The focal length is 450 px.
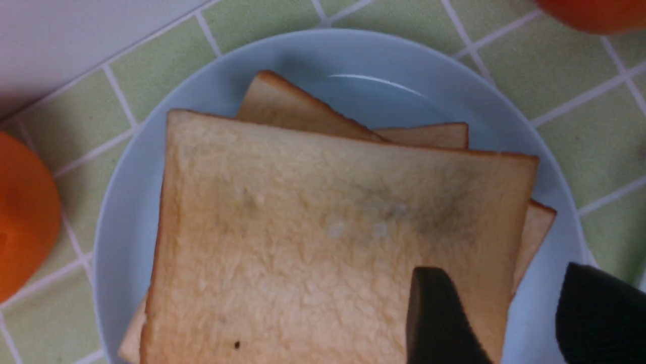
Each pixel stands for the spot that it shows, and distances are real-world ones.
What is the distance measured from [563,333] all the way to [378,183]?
0.07 meters

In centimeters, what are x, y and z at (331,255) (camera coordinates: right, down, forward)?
(0.2, 2.3, 15.3)

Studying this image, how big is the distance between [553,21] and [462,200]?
0.10m

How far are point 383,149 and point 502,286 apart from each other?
60mm

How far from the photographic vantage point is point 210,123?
15.6 centimetres

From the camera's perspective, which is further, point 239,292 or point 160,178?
point 160,178

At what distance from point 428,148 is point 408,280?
45 mm

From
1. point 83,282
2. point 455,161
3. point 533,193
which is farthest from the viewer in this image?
point 83,282

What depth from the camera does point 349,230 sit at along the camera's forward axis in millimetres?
153

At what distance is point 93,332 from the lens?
206 mm

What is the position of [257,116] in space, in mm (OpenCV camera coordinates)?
(-25, -26, 165)

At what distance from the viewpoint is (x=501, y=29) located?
0.19m

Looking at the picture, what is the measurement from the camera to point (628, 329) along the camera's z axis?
0.09 metres

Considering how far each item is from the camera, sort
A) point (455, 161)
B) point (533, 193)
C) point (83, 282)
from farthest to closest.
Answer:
1. point (83, 282)
2. point (533, 193)
3. point (455, 161)

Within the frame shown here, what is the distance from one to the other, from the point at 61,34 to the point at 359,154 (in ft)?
0.44

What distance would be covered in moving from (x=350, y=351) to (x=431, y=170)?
0.07 m

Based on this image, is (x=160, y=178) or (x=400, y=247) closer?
(x=400, y=247)

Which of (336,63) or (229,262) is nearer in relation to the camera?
(229,262)

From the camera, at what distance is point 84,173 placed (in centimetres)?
21.1

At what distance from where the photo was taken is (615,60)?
189 mm

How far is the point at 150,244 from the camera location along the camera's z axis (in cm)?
19.5

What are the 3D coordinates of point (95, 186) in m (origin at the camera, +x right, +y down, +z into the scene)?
(-0.106, 0.000, 0.210)

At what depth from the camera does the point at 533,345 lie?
0.18 metres
